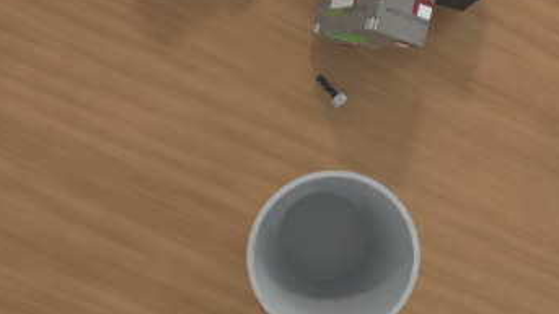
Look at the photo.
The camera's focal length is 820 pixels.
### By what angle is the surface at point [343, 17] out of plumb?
22°

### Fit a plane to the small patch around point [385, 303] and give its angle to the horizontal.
82°

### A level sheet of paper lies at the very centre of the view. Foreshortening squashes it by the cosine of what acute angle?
1°

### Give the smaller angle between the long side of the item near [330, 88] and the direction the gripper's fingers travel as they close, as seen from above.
47°

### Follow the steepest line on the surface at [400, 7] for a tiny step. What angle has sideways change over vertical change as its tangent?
68°

